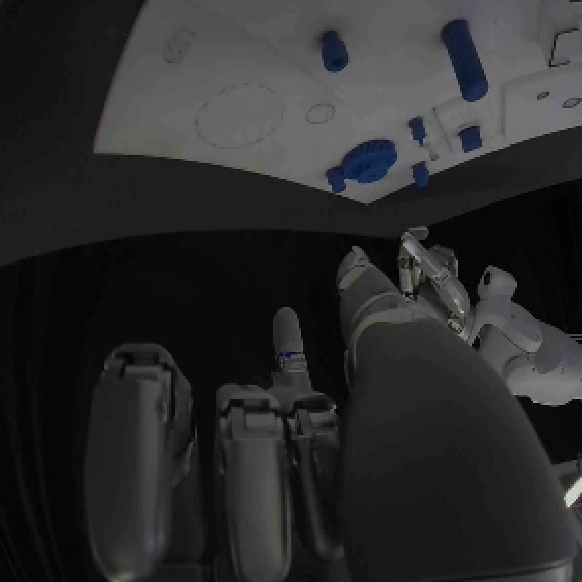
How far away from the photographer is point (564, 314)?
0.894 m

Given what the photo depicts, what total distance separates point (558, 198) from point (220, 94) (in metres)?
1.584

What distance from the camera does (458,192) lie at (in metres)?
0.495

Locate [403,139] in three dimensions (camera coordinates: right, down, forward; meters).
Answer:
(0.115, -0.137, 0.269)

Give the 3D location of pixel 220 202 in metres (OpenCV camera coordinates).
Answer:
(-0.081, -0.082, 0.312)

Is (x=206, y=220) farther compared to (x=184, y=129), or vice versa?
(x=206, y=220)

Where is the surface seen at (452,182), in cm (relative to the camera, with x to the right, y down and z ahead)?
(27.8, -17.0, 42.5)

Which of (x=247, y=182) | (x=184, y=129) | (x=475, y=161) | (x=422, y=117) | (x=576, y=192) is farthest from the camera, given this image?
(x=576, y=192)

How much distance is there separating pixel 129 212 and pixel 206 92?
14.5 cm

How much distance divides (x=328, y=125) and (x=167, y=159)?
13.2 cm

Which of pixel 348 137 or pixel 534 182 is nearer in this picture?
pixel 348 137

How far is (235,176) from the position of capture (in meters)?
0.267

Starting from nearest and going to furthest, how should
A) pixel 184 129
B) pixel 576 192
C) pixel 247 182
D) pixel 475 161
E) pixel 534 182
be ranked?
pixel 184 129, pixel 247 182, pixel 475 161, pixel 534 182, pixel 576 192

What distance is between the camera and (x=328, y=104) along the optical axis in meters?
0.201

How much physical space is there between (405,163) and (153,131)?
29.2 cm

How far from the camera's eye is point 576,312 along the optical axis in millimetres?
862

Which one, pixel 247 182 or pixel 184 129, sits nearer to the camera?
pixel 184 129

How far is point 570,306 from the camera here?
0.881 metres

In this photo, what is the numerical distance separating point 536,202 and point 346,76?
1.435 metres

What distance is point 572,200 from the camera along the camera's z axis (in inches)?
34.89

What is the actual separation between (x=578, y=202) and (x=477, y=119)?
4.648 ft

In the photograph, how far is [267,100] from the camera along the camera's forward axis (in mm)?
182

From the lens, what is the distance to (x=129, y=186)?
0.216 m
